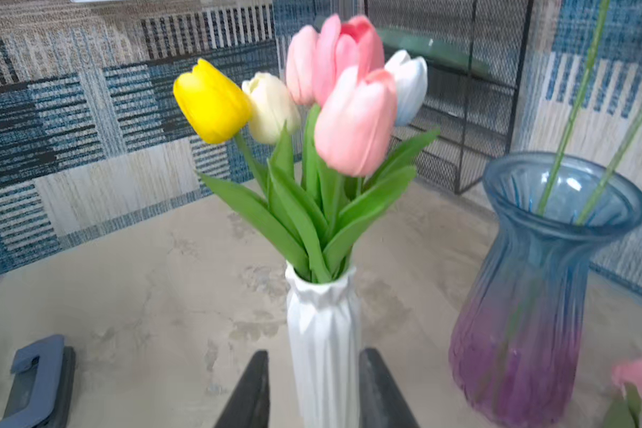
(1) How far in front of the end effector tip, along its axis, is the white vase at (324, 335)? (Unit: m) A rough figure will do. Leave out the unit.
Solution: 0.12
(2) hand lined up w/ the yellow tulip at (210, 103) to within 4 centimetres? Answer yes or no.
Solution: no
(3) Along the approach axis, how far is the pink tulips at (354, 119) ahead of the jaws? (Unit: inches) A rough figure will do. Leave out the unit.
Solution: 3
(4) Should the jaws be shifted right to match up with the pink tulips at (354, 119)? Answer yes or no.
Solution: yes
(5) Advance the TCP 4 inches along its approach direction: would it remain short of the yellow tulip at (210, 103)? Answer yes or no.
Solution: yes
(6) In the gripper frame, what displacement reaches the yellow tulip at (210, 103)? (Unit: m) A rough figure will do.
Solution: left by 0.06, then up by 0.03, then forward by 0.13
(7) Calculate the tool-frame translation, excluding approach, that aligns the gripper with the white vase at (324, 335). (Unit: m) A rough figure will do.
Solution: right by 0.01, then down by 0.13
